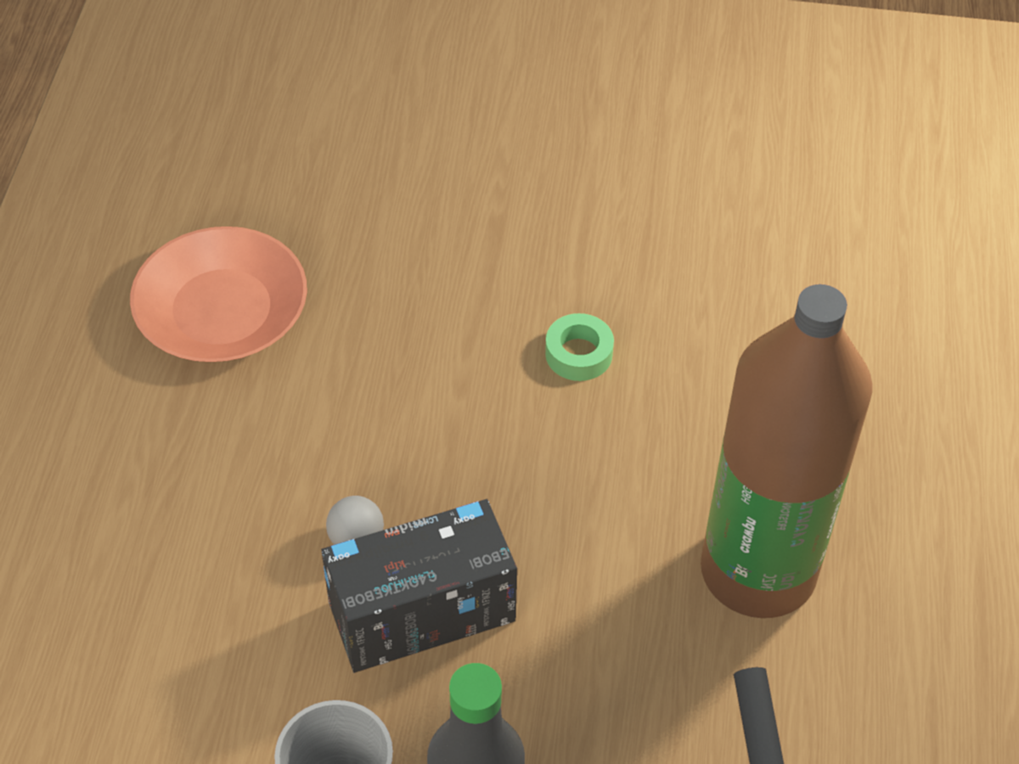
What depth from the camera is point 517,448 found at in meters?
1.40

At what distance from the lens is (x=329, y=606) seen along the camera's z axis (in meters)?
1.31

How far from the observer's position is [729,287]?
4.915 feet

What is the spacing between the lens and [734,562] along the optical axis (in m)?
1.26

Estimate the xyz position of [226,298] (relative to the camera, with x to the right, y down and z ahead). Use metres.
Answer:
(-0.235, -0.070, 1.479)

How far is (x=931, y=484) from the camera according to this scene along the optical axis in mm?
1380

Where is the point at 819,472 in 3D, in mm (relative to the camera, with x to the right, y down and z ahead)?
(202, 59, 1157)

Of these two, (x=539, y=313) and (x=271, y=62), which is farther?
(x=271, y=62)

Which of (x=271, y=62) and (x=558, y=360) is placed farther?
(x=271, y=62)

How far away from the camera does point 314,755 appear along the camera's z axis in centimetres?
117.6

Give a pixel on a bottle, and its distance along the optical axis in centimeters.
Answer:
[785,458], 114.5 centimeters

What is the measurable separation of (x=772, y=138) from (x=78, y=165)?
620 millimetres

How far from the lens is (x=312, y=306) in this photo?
4.855 ft

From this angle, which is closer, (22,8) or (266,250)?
(266,250)

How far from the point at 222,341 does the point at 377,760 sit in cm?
42.7

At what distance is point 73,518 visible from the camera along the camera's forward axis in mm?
1352

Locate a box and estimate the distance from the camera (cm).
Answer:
[420,585], 123.2 cm

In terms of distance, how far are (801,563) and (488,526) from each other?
22.2 cm

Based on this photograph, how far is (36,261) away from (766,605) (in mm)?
679
